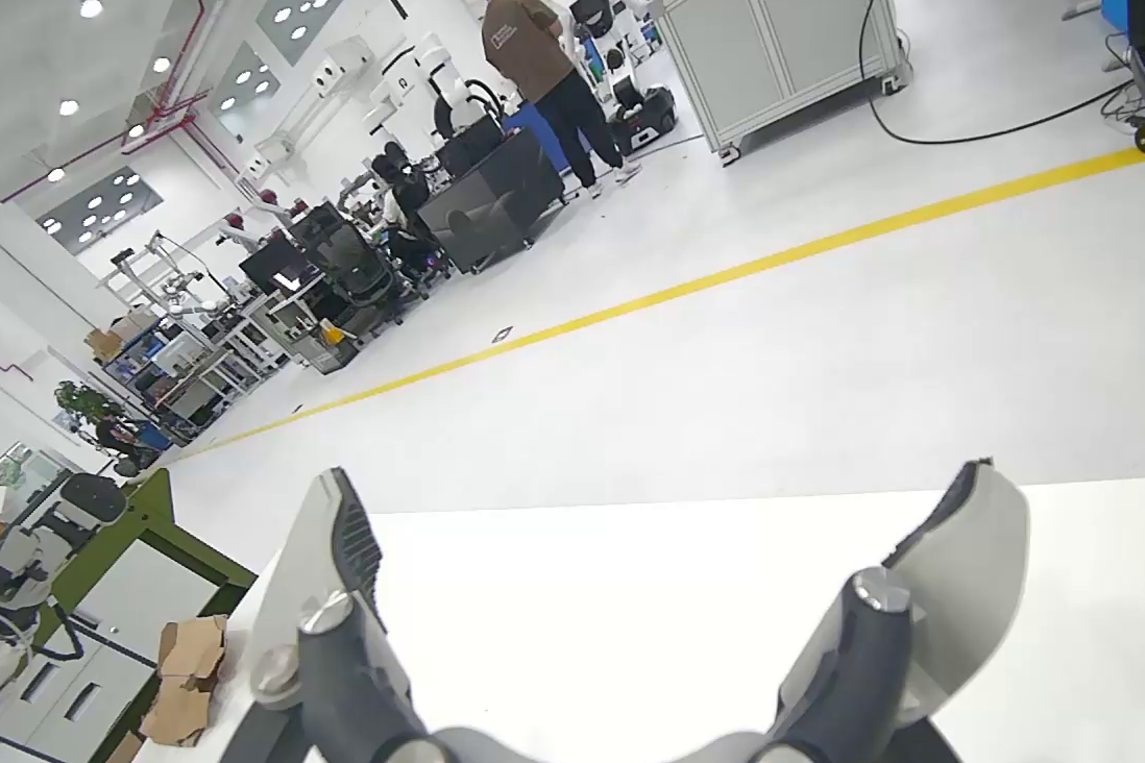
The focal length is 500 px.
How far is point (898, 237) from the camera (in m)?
1.516
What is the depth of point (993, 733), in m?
0.203
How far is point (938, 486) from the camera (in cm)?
91.8
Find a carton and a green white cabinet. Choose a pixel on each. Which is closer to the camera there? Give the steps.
Carton: pixel (185, 682), depth ≈ 54.3 cm
Green white cabinet: pixel (160, 576), depth ≈ 102.5 cm
Compare the depths: 54.3 < 102.5
Closer: carton
